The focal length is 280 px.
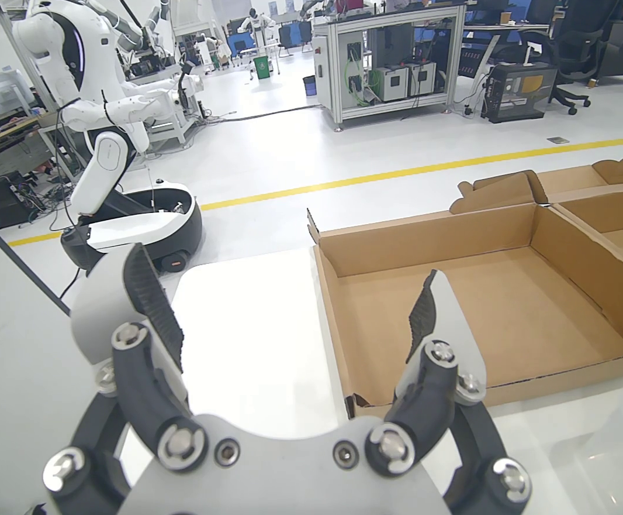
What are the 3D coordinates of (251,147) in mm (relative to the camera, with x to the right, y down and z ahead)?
(-633, -1164, 2906)

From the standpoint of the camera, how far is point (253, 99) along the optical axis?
424.8cm

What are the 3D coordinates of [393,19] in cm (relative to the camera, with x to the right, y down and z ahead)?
(72.1, -208.5, 242.3)

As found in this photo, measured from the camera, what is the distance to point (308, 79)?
4.11 m

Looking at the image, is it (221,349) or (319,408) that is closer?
(319,408)

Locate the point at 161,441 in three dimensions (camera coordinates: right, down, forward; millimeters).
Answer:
(-34, 42, 58)

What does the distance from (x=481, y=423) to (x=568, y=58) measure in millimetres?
4139

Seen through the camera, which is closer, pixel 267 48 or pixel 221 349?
pixel 221 349

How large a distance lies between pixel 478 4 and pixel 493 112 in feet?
3.13

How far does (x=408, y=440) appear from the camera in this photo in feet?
0.21

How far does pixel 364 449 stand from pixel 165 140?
421.1 centimetres

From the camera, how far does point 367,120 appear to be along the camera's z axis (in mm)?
3040

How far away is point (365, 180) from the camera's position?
6.880 ft

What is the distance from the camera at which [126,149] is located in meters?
1.23

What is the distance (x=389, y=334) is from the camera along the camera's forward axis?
1.119ft

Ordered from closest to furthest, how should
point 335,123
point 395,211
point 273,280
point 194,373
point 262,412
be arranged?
point 262,412
point 194,373
point 273,280
point 395,211
point 335,123

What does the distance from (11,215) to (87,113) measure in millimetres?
2504

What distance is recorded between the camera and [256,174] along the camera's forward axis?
243.4 cm

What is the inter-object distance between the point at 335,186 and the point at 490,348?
6.171ft

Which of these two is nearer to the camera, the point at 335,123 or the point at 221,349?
the point at 221,349

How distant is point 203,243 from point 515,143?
251.5cm

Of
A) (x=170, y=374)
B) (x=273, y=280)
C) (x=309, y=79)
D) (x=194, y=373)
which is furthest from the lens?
(x=309, y=79)

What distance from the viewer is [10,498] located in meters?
0.30
